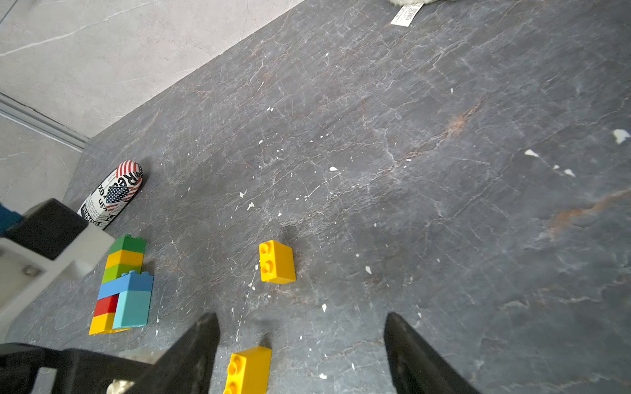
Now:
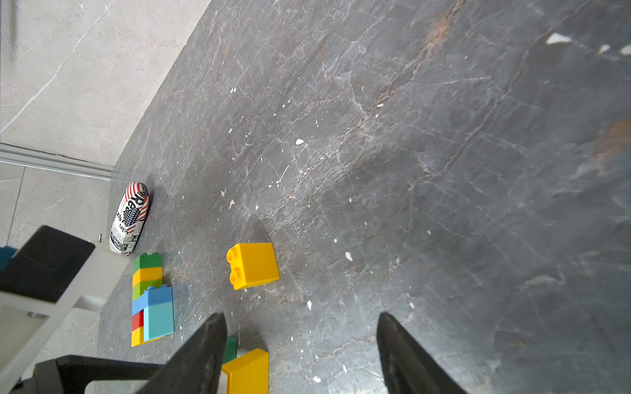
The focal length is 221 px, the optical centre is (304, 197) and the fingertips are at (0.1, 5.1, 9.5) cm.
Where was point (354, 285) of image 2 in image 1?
[370, 294]
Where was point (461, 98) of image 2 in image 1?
[469, 172]
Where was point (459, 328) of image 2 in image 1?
[455, 335]
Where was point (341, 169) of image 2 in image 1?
[370, 199]
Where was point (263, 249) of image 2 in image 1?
[287, 251]
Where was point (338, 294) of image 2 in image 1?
[355, 300]
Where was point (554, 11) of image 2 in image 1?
[530, 136]
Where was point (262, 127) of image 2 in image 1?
[296, 148]
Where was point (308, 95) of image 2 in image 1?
[346, 135]
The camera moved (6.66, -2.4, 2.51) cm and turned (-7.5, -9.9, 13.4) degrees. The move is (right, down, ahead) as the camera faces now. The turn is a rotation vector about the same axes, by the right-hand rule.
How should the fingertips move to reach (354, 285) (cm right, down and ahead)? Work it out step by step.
Match in image 1: (370, 294)
Lens distortion: small
With the camera's turn undone = (370, 294) rotated by (7.5, 9.9, -13.4) degrees = (429, 245)
Disparity in x = 429 - 354 = 75 px
Pixels from centre = 429 - 304 = 125 px
Depth = (focal length · move right - pixels from centre · move ahead) / disparity = (221 · 6.66 - 125 · 2.51) / 75 = (1471.86 - 313.75) / 75 = 1158.11 / 75 = 15.4 cm
Right of the camera ≈ 3.6 cm
Down from the camera ≈ 5.8 cm
From the fingertips = (right, down, depth) - fingertips = (3.6, 5.8, 15.4) - (0.1, 5.1, 9.5) = (3.5, 0.7, 5.9) cm
Between the fingers? no
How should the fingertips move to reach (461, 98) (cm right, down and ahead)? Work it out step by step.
Match in image 1: (469, 172)
Lens distortion: small
With the camera's turn undone = (469, 172) rotated by (7.5, 9.9, -13.4) degrees = (529, 84)
Disparity in x = 529 - 461 = 68 px
Pixels from centre = 529 - 304 = 225 px
Depth = (focal length · move right - pixels from centre · move ahead) / disparity = (221 · 6.66 - 225 · 2.51) / 68 = (1471.86 - 564.75) / 68 = 907.11 / 68 = 13.3 cm
Right of the camera ≈ 9.5 cm
Down from the camera ≈ -5.6 cm
From the fingertips = (right, down, depth) - fingertips = (9.5, -5.6, 13.3) - (0.1, 5.1, 9.5) = (9.4, -10.7, 3.8) cm
Between the fingers? no
